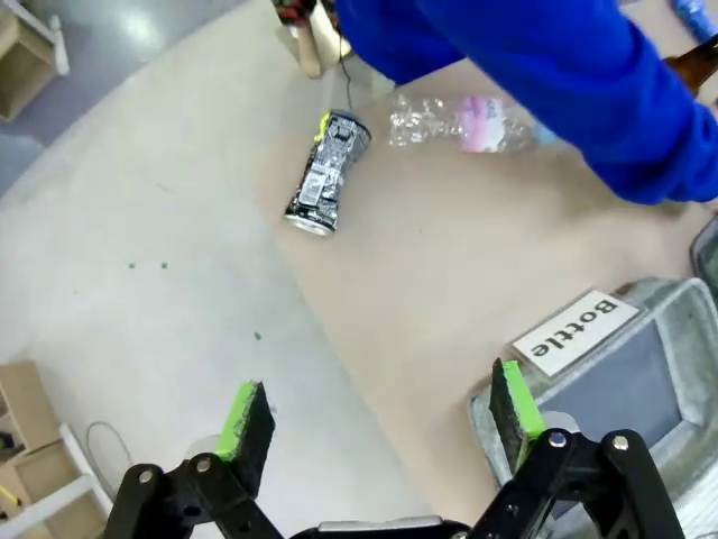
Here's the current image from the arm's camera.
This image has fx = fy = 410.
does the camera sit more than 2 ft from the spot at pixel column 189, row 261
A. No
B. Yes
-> B
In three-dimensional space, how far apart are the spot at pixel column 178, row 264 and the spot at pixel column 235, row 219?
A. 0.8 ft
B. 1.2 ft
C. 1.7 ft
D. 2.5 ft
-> A
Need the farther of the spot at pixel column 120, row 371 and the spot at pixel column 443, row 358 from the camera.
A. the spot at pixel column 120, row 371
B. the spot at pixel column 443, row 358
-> A
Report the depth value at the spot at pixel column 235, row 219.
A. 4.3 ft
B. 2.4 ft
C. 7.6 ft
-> A
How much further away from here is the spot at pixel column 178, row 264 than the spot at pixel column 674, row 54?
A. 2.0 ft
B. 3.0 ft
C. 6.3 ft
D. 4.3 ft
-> B
